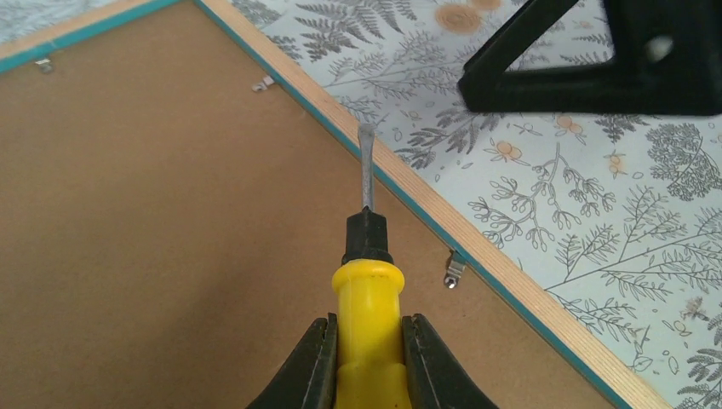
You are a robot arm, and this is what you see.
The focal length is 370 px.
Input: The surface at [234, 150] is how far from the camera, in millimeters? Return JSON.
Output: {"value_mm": 227}
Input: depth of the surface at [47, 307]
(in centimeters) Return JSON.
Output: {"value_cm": 17.8}
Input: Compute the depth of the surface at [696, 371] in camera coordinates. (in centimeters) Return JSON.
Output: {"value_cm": 19.5}
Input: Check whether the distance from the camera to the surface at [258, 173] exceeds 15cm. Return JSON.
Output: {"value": true}
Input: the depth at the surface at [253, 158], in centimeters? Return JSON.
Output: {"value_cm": 22.5}
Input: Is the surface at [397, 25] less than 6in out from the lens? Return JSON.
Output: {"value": false}
